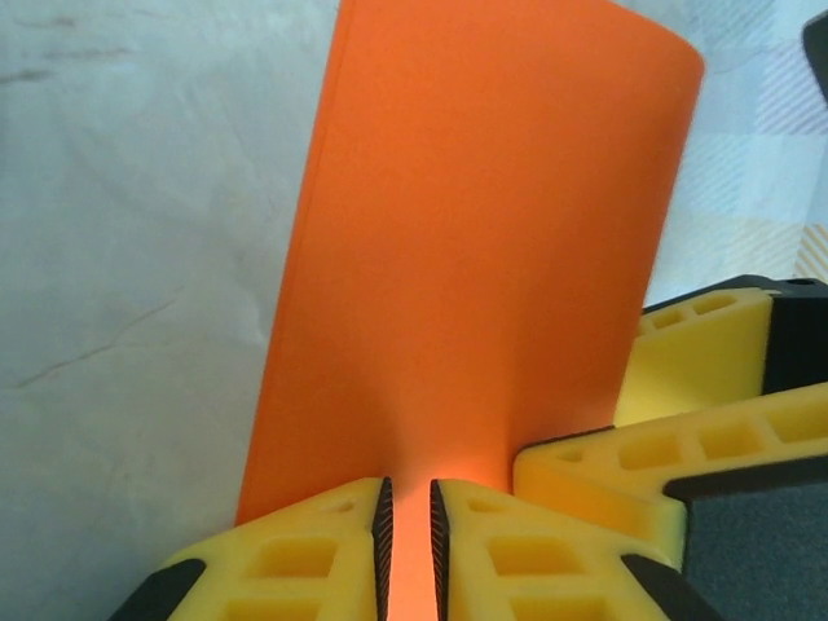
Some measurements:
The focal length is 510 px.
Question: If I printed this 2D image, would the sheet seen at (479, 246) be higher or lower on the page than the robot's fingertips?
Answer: higher

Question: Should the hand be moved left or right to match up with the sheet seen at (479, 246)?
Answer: right

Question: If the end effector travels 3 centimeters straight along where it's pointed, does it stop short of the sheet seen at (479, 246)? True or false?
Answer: false

